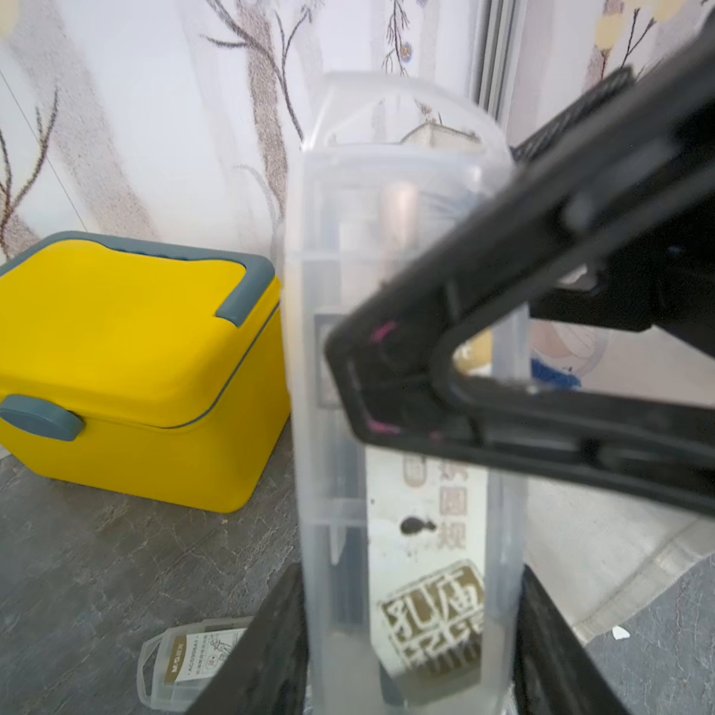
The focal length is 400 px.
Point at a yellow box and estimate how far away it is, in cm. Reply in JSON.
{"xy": [107, 353], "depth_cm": 24.6}
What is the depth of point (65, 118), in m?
0.331
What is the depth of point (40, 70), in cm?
30.9
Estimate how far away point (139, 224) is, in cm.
40.2
